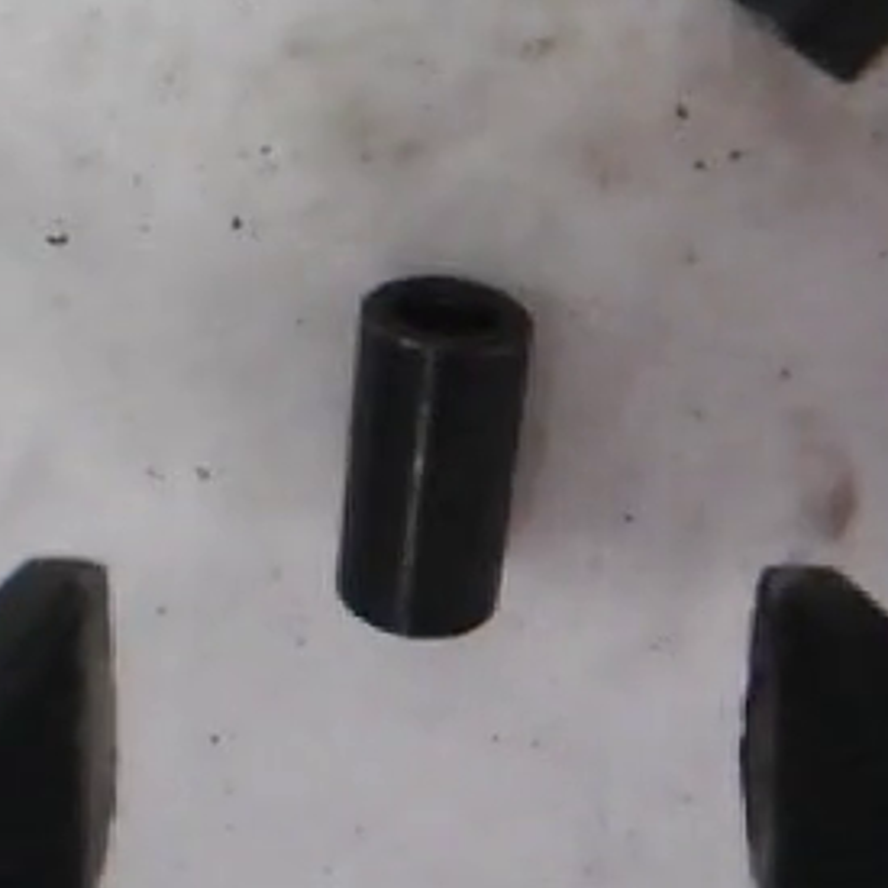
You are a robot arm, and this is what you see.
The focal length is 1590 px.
The range from the camera to the lone black sleeve at (437,453) is 15.8 cm.
Lengthwise, the lone black sleeve at (437,453) comes in at around 3.8 cm.
The span of the lone black sleeve at (437,453) from edge to edge is 1.7 cm.
